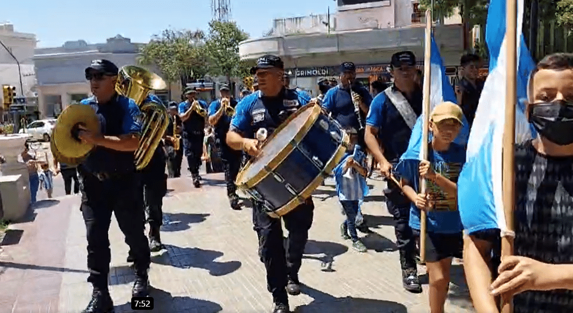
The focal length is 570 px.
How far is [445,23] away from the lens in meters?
33.1

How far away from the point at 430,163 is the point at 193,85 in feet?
35.2

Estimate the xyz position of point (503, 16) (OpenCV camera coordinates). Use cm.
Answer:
(76, -49, 199)

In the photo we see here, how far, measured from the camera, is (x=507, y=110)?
5.56 feet

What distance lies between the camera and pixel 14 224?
781 cm

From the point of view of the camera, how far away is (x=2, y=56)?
59.4 meters

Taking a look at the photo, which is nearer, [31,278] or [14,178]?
[31,278]

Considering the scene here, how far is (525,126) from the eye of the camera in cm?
191

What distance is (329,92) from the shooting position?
750cm

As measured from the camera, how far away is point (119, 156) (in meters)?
4.26

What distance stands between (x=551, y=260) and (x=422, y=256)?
69.5 inches

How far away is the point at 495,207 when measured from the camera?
183cm

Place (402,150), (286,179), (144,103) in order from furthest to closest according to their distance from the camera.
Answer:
(144,103)
(402,150)
(286,179)

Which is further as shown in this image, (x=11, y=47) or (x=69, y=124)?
(x=11, y=47)

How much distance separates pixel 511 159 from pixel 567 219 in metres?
0.32

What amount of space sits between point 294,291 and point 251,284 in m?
0.50

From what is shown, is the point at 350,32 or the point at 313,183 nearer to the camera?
the point at 313,183

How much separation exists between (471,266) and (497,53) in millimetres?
760

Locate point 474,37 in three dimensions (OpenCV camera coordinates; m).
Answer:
(7.90, -5.00, 23.95)

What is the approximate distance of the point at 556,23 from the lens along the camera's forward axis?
11.9 metres

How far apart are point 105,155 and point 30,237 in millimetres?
3602

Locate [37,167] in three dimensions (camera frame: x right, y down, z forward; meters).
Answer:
(-4.95, 0.23, 11.30)

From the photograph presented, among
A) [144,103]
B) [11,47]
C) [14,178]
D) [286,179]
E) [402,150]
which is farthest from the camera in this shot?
[11,47]
